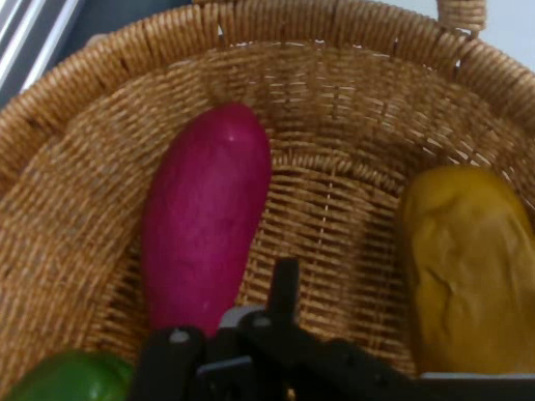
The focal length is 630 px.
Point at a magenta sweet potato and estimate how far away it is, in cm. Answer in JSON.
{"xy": [202, 210], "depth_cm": 23.8}
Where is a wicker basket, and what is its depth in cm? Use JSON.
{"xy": [342, 28], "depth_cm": 24.8}
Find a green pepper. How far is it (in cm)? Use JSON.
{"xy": [67, 387], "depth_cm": 20.9}
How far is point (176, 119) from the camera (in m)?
0.280
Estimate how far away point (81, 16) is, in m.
0.457
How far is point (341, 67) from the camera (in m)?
0.267
